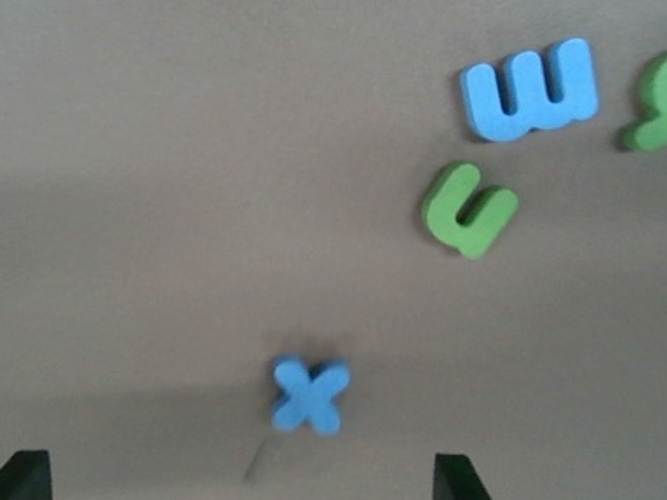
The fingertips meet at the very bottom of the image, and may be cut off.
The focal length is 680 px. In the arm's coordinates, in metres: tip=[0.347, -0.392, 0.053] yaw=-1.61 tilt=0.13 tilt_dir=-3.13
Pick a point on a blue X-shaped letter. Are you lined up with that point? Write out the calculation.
Blue X-shaped letter: at (307, 396)
Going straight down, the gripper lands at: (251, 384)
Error right in the image ~ 0.018 m
Error up in the image ~ -0.001 m
Image right, in the arm's axes = (cos(yaw), sin(yaw)) = (cos(-1.61), sin(-1.61)) = (-0.039, -0.999)
Image up, in the arm's axes = (-sin(yaw), cos(yaw)) = (0.999, -0.039)
Move = error right * image right + error up * image up = 0.018 * (-0.039, -0.999) + (-0.001) * (0.999, -0.039) = (-0.002, -0.018) m
New position = tip + move = (0.347, -0.392) + (-0.002, -0.018) = (0.345, -0.410) m
Distance to move = sqrt((-0.002)**2 + (-0.018)**2) = 0.018 m
Lined up (within 0.02 m)? 0.018 < 0.02, so yes
